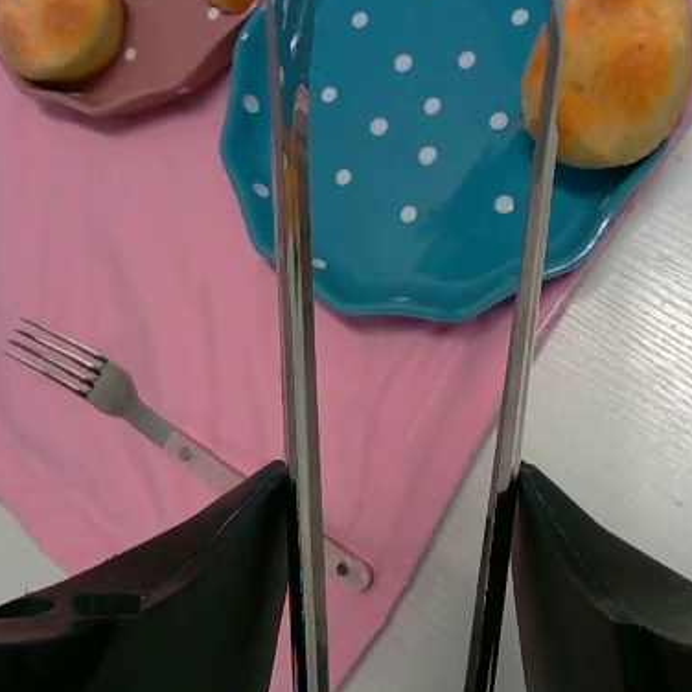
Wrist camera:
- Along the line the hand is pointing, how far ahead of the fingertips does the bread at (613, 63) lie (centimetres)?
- About 16.0 centimetres
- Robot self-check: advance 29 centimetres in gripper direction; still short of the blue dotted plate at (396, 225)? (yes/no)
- No
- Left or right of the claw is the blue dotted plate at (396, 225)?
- Left
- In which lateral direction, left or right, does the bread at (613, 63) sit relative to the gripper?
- Right
